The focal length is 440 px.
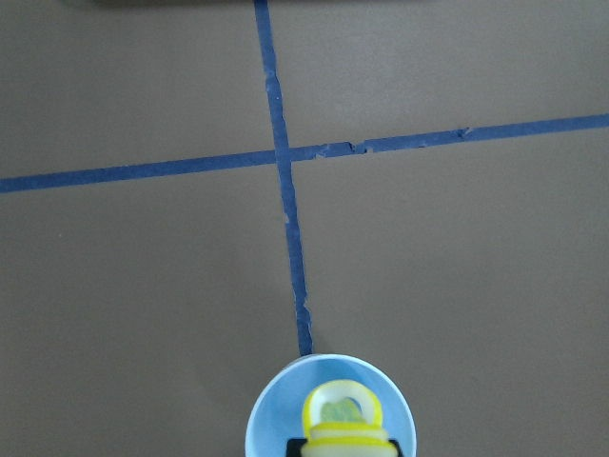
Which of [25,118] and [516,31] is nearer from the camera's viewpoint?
[25,118]

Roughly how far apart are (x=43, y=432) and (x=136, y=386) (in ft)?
0.20

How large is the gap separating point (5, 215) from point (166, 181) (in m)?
0.10

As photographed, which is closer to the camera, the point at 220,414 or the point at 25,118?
the point at 220,414

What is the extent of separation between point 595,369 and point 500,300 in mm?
77

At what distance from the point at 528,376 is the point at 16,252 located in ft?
1.12

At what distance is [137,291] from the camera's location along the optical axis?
0.28 meters

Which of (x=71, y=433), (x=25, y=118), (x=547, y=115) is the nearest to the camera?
(x=71, y=433)

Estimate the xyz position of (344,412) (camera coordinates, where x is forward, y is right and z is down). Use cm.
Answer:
(14.1, 1.3, 5.9)

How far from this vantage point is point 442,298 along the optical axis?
0.29m

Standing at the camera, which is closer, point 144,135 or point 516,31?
point 144,135

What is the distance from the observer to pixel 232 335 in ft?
0.92

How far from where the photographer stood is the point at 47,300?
0.28 m

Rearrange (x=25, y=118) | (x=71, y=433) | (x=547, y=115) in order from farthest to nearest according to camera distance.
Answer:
1. (x=547, y=115)
2. (x=25, y=118)
3. (x=71, y=433)

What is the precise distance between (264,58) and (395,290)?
186mm

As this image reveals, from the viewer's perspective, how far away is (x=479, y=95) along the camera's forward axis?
12.56 inches

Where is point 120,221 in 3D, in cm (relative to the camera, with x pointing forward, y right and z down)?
(28.9, -12.2, -0.4)

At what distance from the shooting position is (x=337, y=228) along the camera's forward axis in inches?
11.69

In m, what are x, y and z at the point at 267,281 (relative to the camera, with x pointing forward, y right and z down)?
(0.288, -0.025, 0.036)

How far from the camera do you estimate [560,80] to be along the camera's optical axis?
326mm

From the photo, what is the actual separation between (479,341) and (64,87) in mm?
328

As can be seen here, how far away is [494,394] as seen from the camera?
286 millimetres

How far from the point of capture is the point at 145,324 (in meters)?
0.28
